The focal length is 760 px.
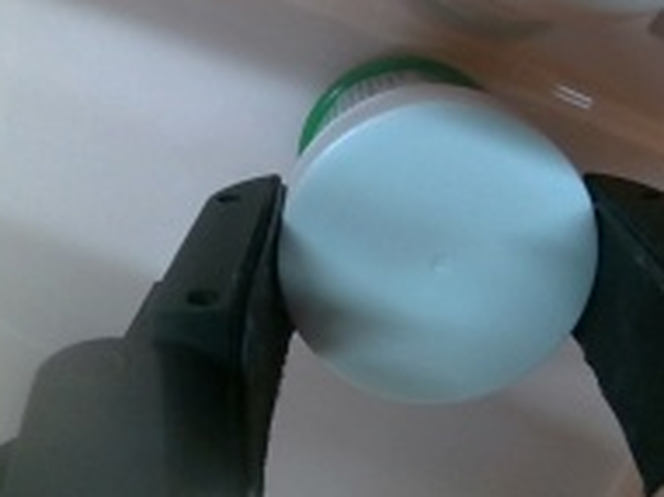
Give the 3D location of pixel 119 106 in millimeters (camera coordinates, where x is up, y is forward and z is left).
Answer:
(28, 146, 41)

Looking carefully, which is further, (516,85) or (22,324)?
(22,324)

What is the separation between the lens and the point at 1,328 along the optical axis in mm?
160

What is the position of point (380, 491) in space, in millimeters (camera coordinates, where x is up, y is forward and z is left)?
(-52, 165, -11)

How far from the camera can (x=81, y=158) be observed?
0.15 m

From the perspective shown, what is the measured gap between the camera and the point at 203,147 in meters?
0.15

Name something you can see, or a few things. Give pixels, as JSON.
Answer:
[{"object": "white cap", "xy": [436, 265]}]

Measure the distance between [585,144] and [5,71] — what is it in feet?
0.37

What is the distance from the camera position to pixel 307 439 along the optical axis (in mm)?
163

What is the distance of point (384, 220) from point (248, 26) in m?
0.07

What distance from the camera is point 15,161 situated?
150 millimetres

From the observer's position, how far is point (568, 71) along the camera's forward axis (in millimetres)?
137

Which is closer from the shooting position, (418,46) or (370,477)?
(418,46)

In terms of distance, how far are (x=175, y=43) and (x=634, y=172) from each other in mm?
91

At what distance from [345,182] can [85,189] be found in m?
0.08

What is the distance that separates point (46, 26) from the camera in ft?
0.47

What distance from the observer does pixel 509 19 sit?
13.5 cm
